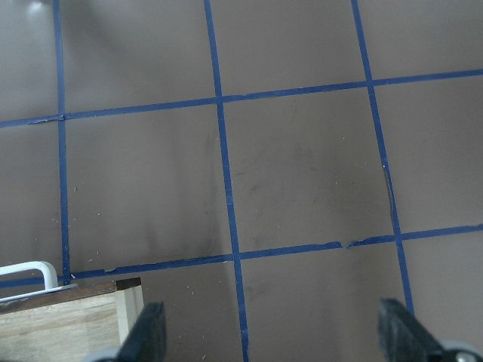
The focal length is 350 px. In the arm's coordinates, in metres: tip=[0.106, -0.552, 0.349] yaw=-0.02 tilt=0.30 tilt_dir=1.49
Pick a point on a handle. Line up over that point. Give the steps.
Handle: pixel (47, 269)
Spot straight below the gripper: (250, 270)
Gap right in the image ≈ -0.206 m
Gap up in the image ≈ 0.013 m
Image right, in the arm's axes = (cos(yaw), sin(yaw)) = (cos(-0.02), sin(-0.02)) = (1.000, -0.020)
Image up, in the arm's axes = (-sin(yaw), cos(yaw)) = (0.020, 1.000)
Move = gap right × image right + gap up × image up = -0.206 × (1.000, -0.020) + 0.013 × (0.020, 1.000) = (-0.206, 0.017) m
New position = tip + move = (0.106, -0.552) + (-0.206, 0.017) = (-0.100, -0.535) m
Distance to move = √((-0.206)² + 0.017²) = 0.207 m
Lined up before moving (within 0.02 m)? 0.207 ≥ 0.02, so no
